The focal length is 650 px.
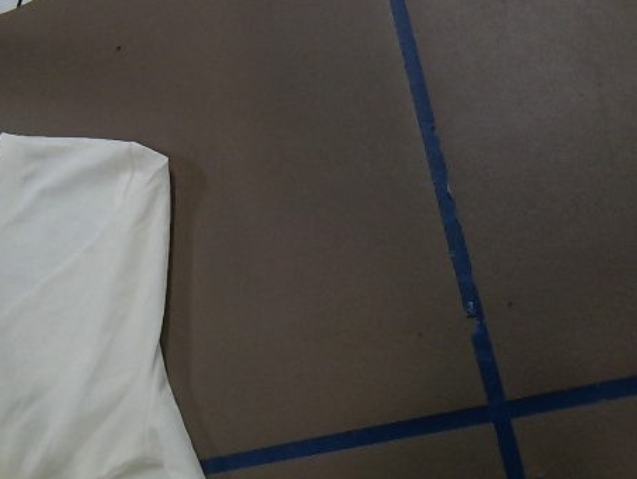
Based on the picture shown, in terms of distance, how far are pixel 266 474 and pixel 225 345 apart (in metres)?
0.09

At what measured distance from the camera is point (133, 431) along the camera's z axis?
43.4 cm

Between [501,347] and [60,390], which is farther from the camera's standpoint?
[60,390]

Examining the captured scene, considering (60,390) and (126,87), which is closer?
(60,390)

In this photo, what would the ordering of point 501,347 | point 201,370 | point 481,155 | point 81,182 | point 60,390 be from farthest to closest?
point 81,182
point 60,390
point 201,370
point 481,155
point 501,347

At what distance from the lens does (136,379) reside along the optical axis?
17.48 inches

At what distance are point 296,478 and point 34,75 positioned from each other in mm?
383

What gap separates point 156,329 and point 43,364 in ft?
0.32

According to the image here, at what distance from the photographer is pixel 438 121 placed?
1.367 feet

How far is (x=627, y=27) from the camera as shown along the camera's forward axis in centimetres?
39.1

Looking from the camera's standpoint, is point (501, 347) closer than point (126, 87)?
Yes

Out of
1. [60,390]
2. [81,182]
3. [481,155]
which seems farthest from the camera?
[81,182]

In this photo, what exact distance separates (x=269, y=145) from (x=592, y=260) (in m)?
0.22

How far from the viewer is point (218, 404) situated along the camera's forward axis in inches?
16.59

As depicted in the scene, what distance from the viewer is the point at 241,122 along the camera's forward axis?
18.22 inches

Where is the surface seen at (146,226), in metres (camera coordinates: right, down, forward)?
(-0.124, -0.010, 0.469)

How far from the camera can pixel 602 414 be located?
35.1 centimetres

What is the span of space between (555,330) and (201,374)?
0.22m

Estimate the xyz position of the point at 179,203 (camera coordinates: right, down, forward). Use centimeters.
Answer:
(-9.9, -2.6, 46.5)

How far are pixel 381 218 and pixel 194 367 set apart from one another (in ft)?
0.52

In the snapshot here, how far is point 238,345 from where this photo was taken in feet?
1.40

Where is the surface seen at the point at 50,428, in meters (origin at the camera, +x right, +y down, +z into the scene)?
(-0.190, 0.134, 0.454)

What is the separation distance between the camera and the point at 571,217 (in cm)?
37.8
